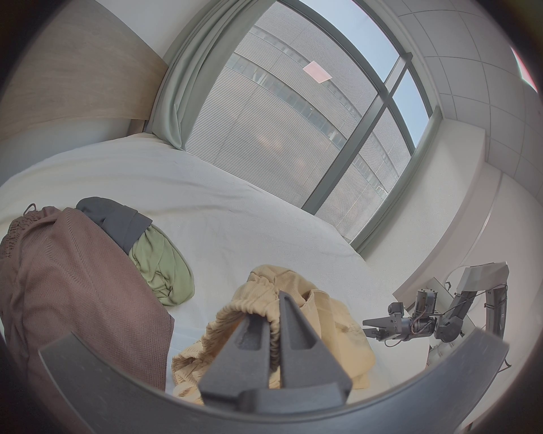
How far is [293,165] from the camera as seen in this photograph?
1303 millimetres

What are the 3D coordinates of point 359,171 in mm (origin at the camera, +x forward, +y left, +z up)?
(1409, -962, 509)

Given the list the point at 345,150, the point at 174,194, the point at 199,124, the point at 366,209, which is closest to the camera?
the point at 174,194

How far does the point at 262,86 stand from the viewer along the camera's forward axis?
34.30 inches

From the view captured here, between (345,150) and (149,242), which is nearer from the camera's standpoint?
(149,242)

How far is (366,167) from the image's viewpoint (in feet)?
4.614

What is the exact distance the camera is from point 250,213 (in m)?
0.644

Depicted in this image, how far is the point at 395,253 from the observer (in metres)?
1.496

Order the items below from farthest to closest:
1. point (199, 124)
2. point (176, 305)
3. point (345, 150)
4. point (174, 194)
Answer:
point (345, 150)
point (199, 124)
point (174, 194)
point (176, 305)

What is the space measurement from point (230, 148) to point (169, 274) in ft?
3.563

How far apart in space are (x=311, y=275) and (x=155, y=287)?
45.6 centimetres

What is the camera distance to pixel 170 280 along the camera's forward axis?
0.627ft

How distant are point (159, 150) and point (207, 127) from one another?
0.451 m

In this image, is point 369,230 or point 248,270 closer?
point 248,270

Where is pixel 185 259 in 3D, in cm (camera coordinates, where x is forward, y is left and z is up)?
(25.0, 16.4, -8.0)

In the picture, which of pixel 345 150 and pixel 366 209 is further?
pixel 366 209

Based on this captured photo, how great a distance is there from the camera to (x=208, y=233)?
14.58 inches

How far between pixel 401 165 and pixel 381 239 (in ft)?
3.514

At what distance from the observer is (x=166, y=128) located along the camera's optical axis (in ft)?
2.302

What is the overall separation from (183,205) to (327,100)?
4.675 ft

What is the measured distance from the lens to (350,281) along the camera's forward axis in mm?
617

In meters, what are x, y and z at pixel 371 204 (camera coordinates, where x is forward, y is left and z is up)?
(1.715, -1.337, 0.169)

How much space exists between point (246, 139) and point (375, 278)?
1.455 metres
